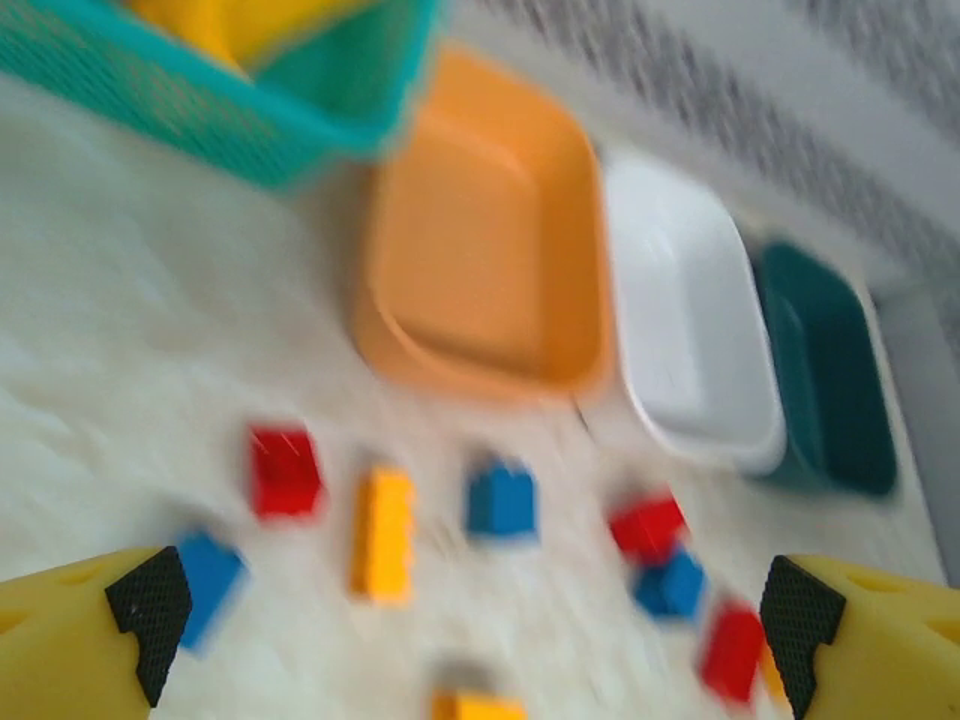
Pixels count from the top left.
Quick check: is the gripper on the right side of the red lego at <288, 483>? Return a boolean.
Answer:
true
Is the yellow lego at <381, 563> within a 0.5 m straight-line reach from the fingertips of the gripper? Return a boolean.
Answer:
true
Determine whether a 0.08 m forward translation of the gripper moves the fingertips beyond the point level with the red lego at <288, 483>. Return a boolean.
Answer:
false
